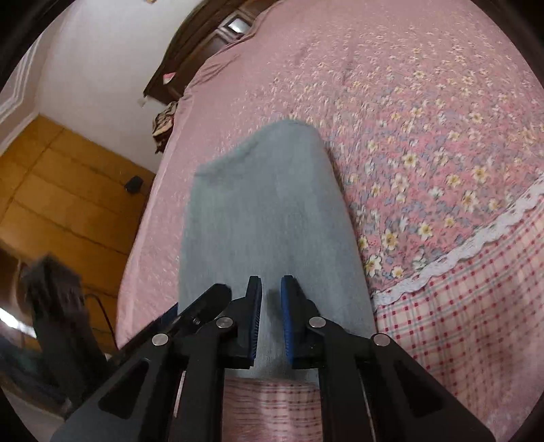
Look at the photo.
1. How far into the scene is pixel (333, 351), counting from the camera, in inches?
2.4in.
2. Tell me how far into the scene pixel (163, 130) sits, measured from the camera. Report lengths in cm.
145.4cm.
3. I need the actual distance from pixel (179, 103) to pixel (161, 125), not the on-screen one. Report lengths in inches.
10.4in.
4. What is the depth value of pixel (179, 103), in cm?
146.2cm.
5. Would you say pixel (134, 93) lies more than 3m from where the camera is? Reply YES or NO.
NO.
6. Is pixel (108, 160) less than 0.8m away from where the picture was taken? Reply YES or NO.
NO.
